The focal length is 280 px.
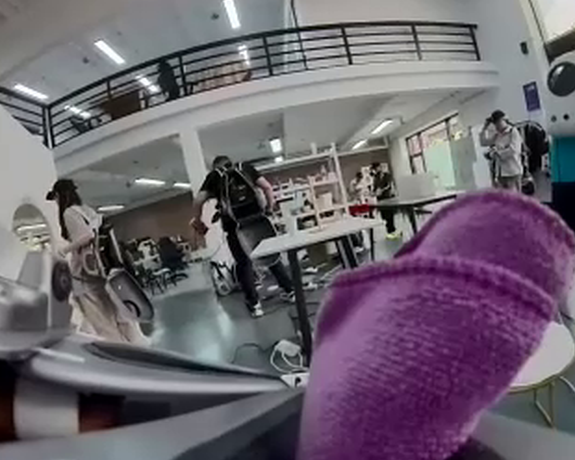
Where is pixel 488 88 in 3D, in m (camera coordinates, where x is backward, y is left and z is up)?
(-3.995, -3.488, 2.677)

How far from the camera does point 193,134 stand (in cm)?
403.1

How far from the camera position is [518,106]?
3505 mm

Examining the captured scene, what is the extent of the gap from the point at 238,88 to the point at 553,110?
12.622 ft

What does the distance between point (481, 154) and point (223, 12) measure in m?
5.997

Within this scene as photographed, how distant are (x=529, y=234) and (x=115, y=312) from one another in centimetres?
232.4

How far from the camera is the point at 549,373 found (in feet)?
1.324

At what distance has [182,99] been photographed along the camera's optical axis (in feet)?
12.892

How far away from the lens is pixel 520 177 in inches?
104.09

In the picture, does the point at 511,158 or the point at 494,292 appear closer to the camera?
the point at 494,292

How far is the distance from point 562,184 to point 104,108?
565.5 cm

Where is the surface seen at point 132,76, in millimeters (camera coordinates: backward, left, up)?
(-4136, 2544, 2435)

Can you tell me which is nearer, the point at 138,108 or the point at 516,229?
the point at 516,229

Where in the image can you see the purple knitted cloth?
(423, 342)

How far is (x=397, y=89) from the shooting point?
12.732ft

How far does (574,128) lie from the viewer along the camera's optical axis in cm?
86.7

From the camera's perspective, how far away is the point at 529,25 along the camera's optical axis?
2813 mm
